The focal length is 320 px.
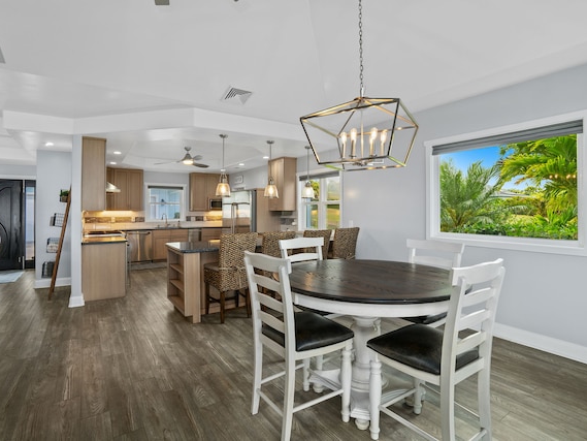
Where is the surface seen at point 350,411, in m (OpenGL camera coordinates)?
(0.35, -1.17, -1.99)

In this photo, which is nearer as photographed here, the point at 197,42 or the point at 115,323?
the point at 197,42

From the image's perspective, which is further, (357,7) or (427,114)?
(427,114)

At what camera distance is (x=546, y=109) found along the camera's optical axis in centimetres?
301

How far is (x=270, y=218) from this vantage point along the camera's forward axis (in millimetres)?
6706

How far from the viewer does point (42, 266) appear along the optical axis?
538cm

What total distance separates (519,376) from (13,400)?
3.66 metres

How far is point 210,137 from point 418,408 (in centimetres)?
403

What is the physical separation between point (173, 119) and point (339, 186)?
2.87 metres

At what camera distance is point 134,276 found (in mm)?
6414

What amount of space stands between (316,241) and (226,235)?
3.57 feet

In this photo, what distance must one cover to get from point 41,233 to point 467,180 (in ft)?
21.5

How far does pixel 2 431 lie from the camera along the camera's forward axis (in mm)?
1845

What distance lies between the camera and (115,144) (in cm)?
489

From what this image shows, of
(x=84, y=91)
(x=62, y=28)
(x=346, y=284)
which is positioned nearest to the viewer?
(x=346, y=284)

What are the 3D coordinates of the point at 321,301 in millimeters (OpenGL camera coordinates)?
(154, -449, -1808)

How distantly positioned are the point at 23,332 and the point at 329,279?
3.45 meters

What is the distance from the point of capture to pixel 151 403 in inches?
84.3

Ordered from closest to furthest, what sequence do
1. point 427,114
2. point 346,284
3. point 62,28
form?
point 346,284, point 62,28, point 427,114

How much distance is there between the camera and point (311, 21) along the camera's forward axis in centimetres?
300

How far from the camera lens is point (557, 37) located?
8.16 ft

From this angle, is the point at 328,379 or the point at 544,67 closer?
the point at 328,379

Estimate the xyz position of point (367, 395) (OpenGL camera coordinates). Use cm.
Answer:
(48, -113, -210)
